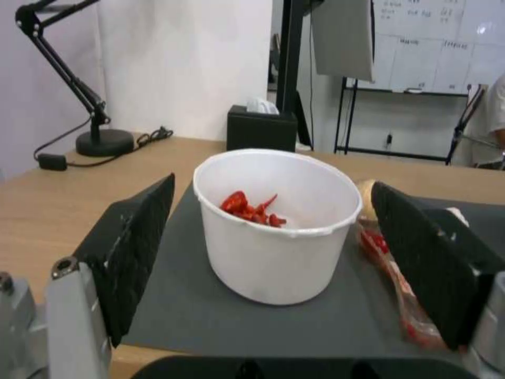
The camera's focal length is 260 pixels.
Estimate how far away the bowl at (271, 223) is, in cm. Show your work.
Real size ≈ 18.2 cm
Opposite edges: (194, 191), (340, 253)
Size in the image = √((340 - 194)² + (253 - 191)²) = 159 px
Depth = focal length × real size / size in the image = 260 × 18.2 / 159 = 29.8 cm
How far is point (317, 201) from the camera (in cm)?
41.4
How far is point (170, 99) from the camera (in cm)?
82.1
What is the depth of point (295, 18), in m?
0.854
